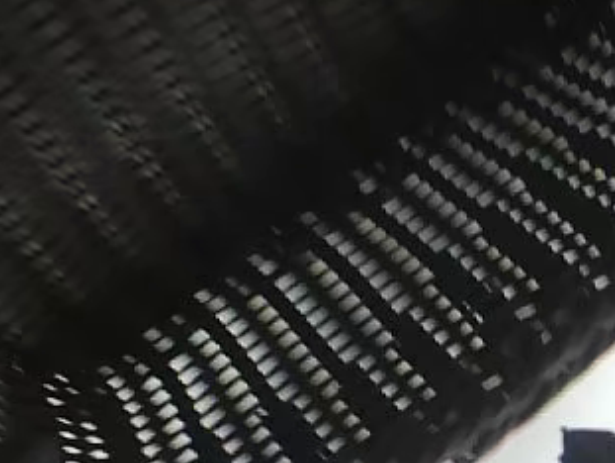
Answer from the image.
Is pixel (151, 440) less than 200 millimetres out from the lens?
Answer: no
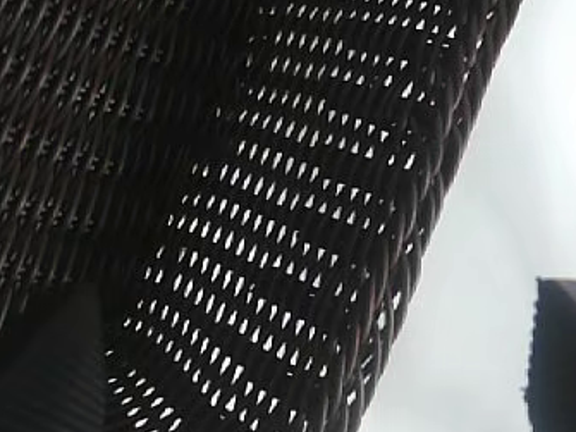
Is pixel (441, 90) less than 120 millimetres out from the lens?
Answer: no
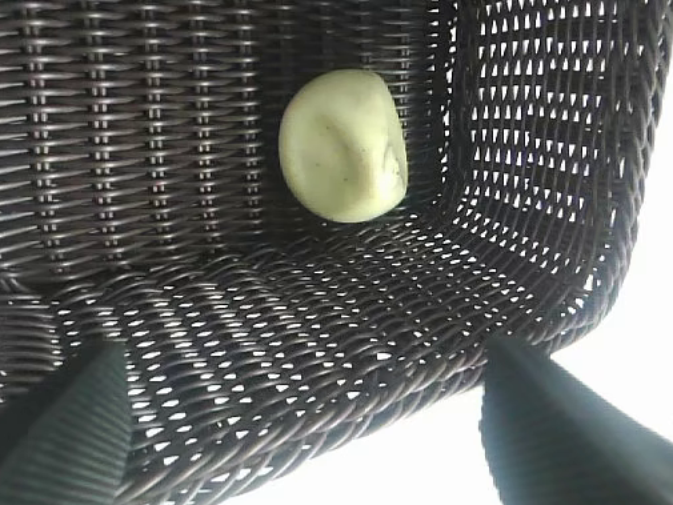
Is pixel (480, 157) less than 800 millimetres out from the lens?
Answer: yes
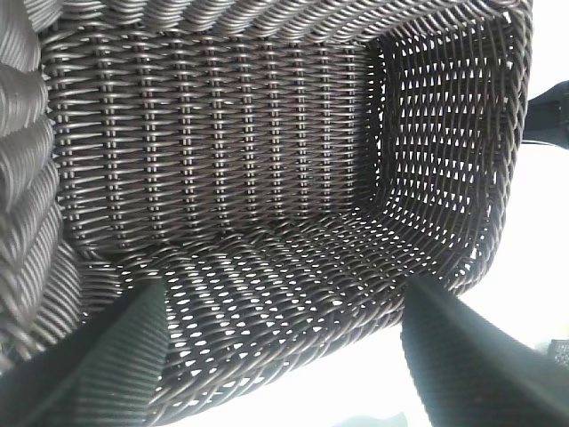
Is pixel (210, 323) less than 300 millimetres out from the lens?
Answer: yes
